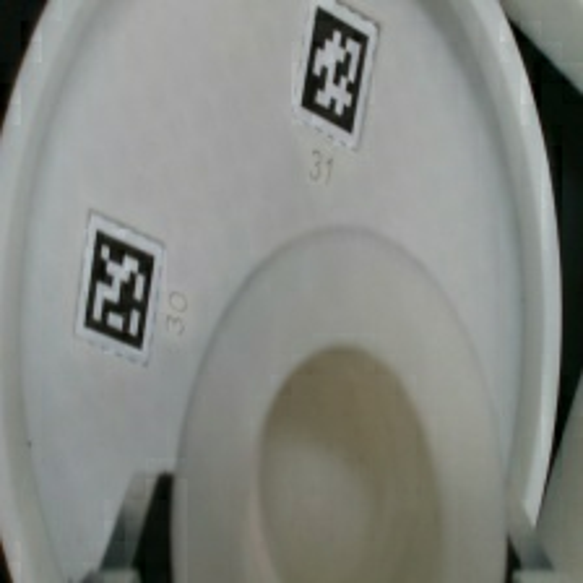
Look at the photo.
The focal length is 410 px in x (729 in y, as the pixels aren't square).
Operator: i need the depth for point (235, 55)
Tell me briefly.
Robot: Looks like 5.7 in.
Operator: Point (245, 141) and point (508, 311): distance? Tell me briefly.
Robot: About 4.4 in, straight-line.
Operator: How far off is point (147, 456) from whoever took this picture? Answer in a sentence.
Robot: The depth is 5.8 in.
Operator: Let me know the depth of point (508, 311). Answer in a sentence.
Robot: It's about 6.6 in away.
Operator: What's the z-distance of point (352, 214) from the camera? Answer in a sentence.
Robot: The camera is 6.1 in from point (352, 214).
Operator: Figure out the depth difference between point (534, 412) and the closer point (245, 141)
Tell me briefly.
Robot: Something like 0.9 in.
